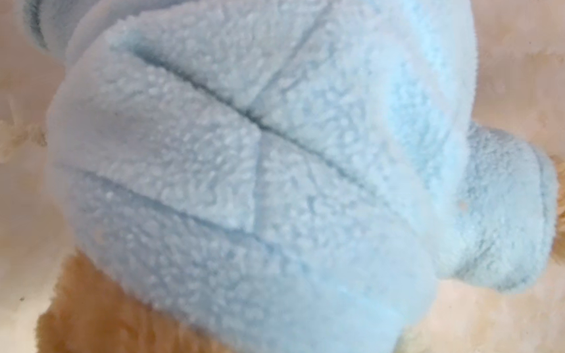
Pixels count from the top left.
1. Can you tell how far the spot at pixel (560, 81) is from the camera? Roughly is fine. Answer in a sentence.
It's 0.44 m away.
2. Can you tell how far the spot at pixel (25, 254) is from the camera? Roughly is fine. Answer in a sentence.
It's 0.22 m away.
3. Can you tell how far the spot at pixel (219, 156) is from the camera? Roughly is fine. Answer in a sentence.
It's 0.06 m away.
